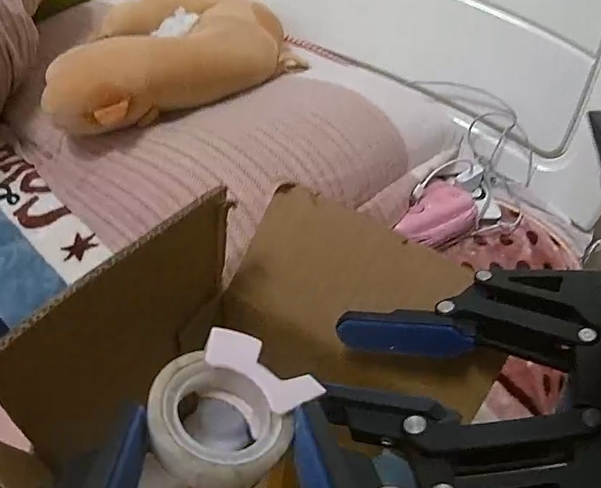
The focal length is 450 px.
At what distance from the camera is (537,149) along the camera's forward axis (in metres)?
0.531

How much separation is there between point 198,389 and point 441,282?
12.7cm

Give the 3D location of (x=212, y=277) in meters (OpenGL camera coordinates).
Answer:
(-0.044, -0.017, -0.221)

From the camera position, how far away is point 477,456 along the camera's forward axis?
12.0 centimetres

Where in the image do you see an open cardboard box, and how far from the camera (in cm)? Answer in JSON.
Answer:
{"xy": [104, 336], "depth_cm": 16.3}

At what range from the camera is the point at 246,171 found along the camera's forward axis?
0.366 m

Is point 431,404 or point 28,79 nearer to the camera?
point 431,404

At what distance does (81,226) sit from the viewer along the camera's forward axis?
1.353 ft

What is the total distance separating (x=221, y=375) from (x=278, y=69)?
48.1 cm

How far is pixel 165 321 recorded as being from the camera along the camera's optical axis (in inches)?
7.84

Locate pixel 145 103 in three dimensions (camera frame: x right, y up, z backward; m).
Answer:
(-0.146, 0.142, -0.408)

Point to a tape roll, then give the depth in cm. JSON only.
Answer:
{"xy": [213, 425], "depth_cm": 11.7}

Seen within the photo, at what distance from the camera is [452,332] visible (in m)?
0.171

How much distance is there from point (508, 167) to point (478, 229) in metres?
0.137

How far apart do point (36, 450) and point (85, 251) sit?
270mm

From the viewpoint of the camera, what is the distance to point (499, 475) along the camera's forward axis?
0.110 metres

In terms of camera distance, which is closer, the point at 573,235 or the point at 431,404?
the point at 431,404

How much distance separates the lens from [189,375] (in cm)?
11.9

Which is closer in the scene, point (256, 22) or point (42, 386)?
point (42, 386)
